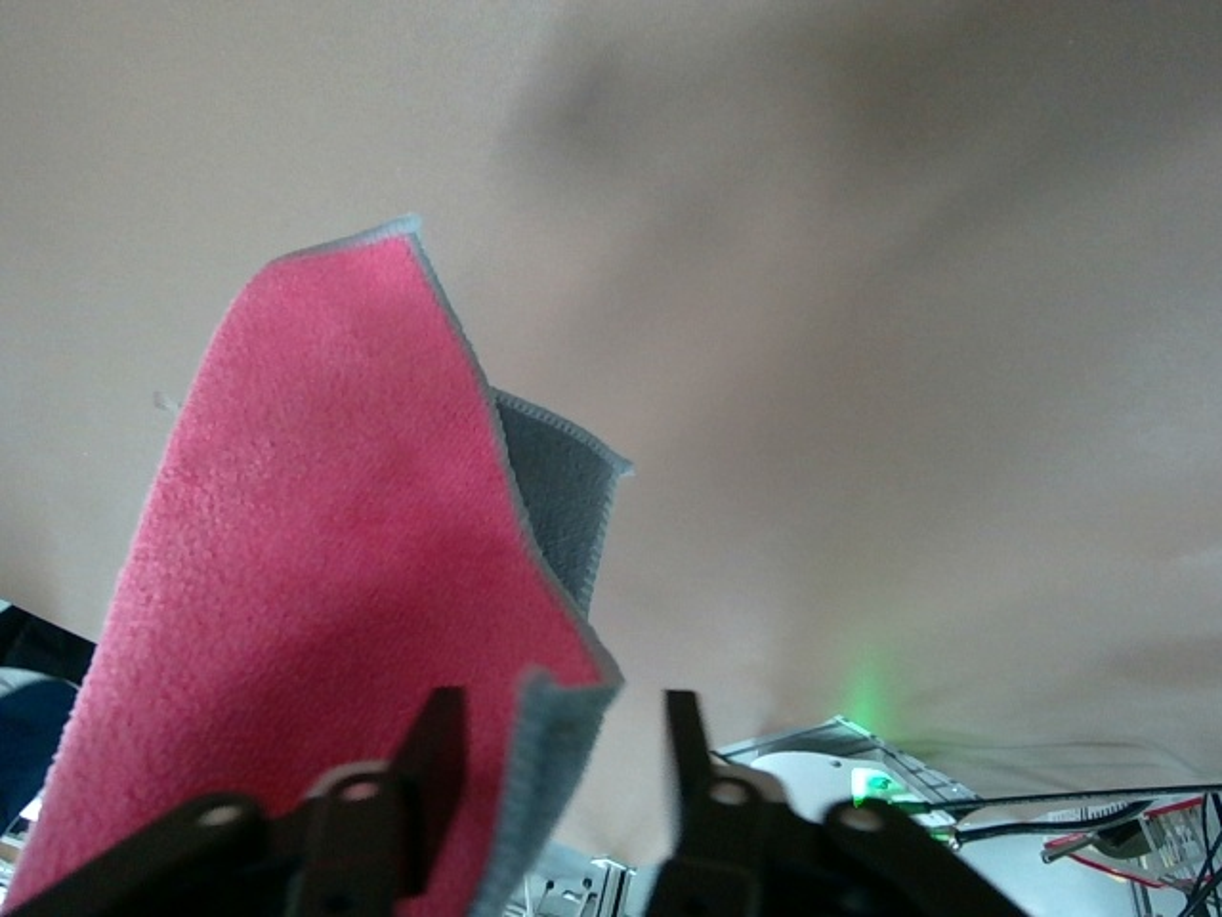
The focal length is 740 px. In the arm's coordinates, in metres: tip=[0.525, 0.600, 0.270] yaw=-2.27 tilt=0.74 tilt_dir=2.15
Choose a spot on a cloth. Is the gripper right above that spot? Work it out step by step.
Cloth: pixel (337, 562)
Where the gripper would land: (567, 730)
Gap right in the picture ≈ -0.058 m
Gap up in the picture ≈ 0.021 m
Picture right, in the arm's axes = (cos(yaw), sin(yaw)) = (cos(-2.27), sin(-2.27)) = (-0.644, -0.765)
Picture up, in the arm's axes = (-sin(yaw), cos(yaw)) = (0.765, -0.644)
Move = gap right × picture right + gap up × picture up = -0.058 × (-0.644, -0.765) + 0.021 × (0.765, -0.644) = (0.053, 0.031) m
Goal = tip + move = (0.525, 0.600) + (0.053, 0.031) = (0.578, 0.631) m
Distance to move = √(0.053² + 0.031²) = 0.061 m
Lined up (within 0.02 m)? 0.061 ≥ 0.02, so no
